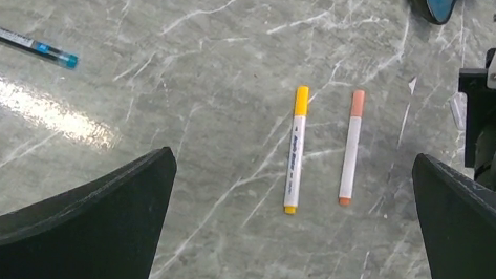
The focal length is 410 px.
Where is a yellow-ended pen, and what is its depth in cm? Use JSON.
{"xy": [296, 151], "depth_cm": 39.5}
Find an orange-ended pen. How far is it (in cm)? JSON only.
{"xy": [350, 151], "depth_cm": 42.6}
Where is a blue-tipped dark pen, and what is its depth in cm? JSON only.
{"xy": [26, 42], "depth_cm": 29.1}
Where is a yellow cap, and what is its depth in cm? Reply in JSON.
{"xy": [303, 100], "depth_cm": 40.8}
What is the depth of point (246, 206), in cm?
36.4
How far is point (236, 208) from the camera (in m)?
0.36
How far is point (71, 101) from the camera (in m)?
0.30
